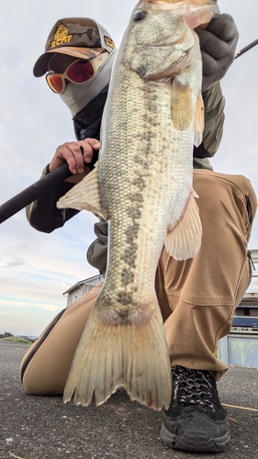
longest side of the sunglasses ... 0.17 metres
distance camera to the sunglasses ... 1.27 metres
the camouflage cap @ (74, 41) to the face mask @ (88, 87) dist ... 0.13 metres
deeper of the camouflage cap and the black sneaker ... the camouflage cap
gripper opening for the black sneaker ... 0.10 metres
